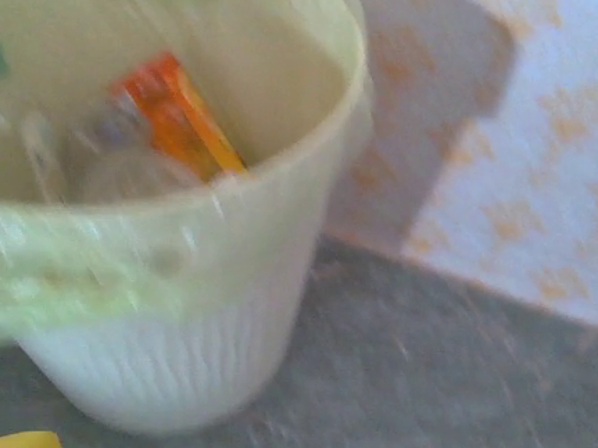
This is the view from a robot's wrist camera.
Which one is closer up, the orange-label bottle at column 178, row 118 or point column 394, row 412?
The closer one is the orange-label bottle at column 178, row 118.

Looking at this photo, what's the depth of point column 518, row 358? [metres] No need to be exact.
It's about 0.52 meters away.

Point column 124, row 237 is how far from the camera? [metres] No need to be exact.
The camera is 0.21 meters from point column 124, row 237.

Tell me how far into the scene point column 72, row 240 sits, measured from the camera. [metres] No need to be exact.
The depth is 0.21 meters.

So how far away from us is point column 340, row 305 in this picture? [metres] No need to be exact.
0.54 meters or so.

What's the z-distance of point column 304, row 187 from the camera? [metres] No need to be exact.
0.25 meters.

